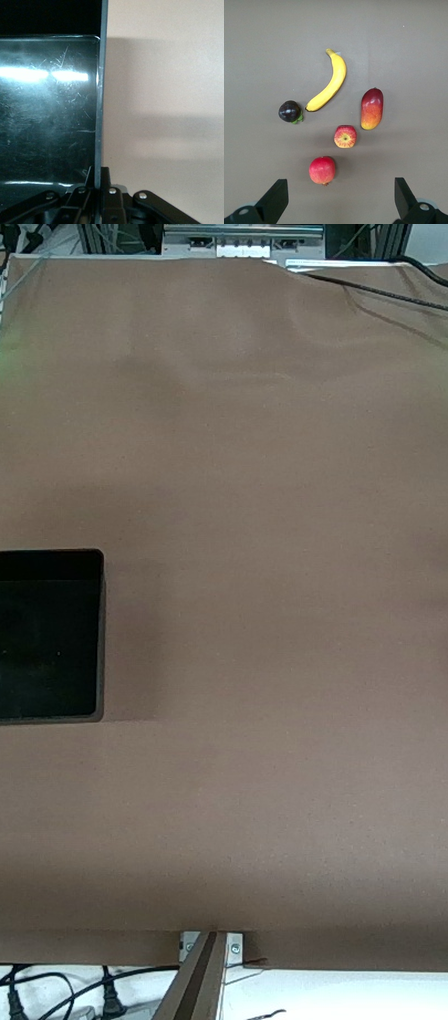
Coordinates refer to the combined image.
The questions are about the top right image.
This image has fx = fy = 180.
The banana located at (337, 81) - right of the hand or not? nope
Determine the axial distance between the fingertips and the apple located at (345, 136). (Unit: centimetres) 33.7 cm
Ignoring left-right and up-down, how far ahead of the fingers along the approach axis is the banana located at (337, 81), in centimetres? 35.9 cm
